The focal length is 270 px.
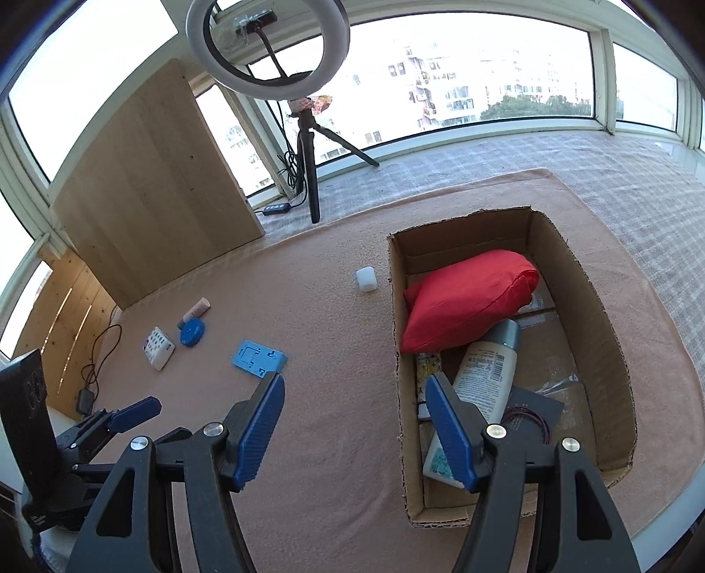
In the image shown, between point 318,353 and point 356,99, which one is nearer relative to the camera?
point 318,353

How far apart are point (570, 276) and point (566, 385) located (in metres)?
0.096

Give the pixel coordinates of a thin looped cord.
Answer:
[528, 419]

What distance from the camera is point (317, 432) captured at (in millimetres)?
236

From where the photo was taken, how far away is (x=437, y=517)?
13.0 cm

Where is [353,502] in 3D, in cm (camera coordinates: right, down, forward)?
(0.0, 16.6, 18.6)

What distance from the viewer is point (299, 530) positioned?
0.179 m

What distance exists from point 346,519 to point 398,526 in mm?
45

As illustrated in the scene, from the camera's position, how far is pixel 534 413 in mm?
166

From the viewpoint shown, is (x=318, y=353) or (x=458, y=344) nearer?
(x=458, y=344)

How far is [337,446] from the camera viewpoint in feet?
0.727

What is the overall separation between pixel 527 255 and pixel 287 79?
404mm

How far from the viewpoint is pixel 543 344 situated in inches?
7.98

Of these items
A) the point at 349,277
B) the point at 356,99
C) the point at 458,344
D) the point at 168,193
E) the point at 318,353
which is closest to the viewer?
the point at 458,344

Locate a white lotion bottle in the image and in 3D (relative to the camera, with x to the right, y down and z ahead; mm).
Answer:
(480,375), at (95, 52, 183)

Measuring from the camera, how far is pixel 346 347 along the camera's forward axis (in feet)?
0.920

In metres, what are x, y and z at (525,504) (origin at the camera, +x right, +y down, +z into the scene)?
(0.126, 0.146, 0.128)

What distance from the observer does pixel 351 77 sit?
0.402m

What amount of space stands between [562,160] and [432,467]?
1.827ft
